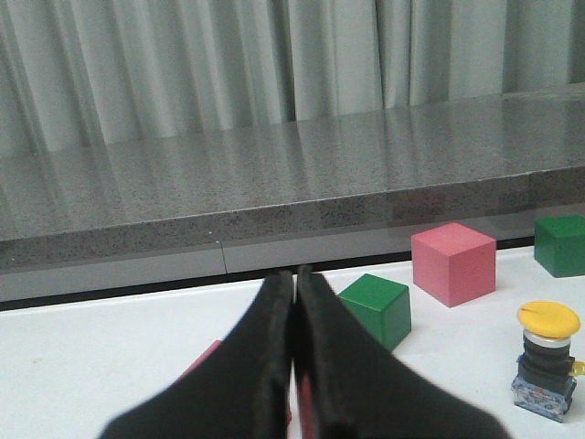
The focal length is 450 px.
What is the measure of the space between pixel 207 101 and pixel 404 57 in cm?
48.1

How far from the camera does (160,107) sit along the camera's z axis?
1077 mm

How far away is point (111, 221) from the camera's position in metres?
0.562

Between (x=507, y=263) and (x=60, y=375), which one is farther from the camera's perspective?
(x=507, y=263)

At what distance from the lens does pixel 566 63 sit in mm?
1080

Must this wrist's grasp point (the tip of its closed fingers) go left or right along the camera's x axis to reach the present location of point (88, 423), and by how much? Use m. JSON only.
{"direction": "left", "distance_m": 0.169}

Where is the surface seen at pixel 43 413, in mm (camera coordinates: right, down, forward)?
(-217, 185, 395)

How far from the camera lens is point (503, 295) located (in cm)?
46.2

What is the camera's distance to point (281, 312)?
3.56 inches

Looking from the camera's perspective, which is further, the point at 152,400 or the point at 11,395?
the point at 11,395

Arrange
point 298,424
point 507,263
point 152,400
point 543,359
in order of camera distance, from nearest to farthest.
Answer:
1. point 152,400
2. point 543,359
3. point 298,424
4. point 507,263

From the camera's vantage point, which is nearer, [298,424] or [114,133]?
[298,424]

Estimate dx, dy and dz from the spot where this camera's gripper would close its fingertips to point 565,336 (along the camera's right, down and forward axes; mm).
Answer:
(179, 55, 182)

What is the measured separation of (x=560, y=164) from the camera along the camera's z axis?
0.532 m

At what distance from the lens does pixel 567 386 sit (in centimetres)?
30.9

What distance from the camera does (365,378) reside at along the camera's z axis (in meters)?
0.066

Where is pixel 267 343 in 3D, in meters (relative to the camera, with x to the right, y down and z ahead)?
(-0.004, 0.025, 0.078)

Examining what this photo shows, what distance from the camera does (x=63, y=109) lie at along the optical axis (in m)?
1.110

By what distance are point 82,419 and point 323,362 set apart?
0.393 meters

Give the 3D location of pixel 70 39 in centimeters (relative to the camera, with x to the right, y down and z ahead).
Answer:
(-52.1, -37.8, 106.7)

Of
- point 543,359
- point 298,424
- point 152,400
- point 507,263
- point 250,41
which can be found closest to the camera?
point 152,400

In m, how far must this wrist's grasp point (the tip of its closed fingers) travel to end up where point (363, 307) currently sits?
0.292

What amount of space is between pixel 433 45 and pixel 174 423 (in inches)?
45.42

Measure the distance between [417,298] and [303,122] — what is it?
26.24 inches

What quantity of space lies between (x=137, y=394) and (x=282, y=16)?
884mm

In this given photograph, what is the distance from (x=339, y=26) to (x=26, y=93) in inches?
30.43

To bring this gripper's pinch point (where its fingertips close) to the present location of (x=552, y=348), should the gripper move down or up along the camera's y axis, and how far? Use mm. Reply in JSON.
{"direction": "down", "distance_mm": 66}
